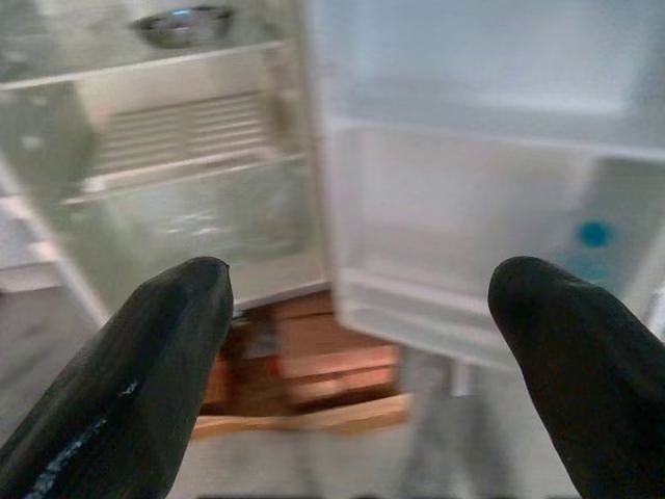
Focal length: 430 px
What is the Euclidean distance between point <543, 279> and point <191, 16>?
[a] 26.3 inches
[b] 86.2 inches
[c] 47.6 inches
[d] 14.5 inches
a
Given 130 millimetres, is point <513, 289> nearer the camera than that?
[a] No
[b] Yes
b
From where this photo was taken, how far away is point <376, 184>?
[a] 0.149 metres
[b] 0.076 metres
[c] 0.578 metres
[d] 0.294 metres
c
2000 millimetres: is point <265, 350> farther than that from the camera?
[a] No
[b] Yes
a
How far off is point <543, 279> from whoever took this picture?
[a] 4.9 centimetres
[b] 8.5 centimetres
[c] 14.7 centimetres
b
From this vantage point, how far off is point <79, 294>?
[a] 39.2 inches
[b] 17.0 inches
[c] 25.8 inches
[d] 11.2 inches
c
